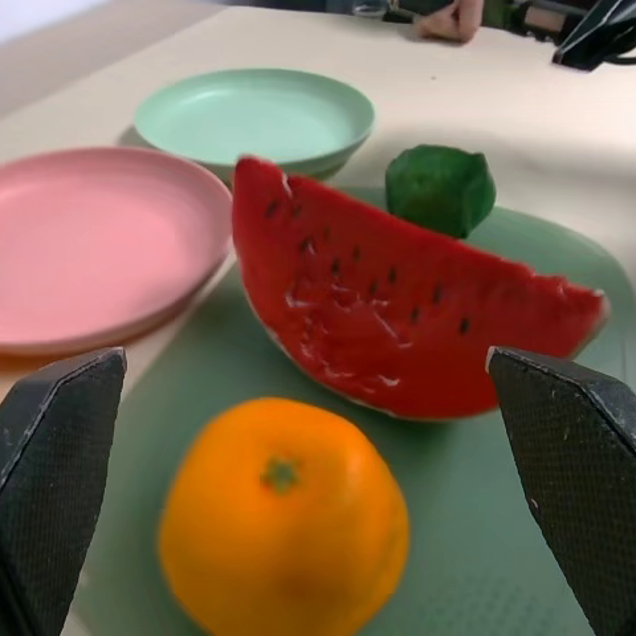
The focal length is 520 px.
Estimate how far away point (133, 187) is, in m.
0.38
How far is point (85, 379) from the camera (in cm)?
8.4
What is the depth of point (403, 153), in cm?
30.3
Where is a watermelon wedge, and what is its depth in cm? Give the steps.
Position in the image: (390, 310)
Edge pixels: (359, 402), (426, 229)
Apparent size = √((426 − 359)² + (402 − 229)²) = 186 px
Physical size ≈ 7.5 cm
Depth = focal length × physical size ÷ apparent size = 520 × 7.5 ÷ 186 = 21.0 cm
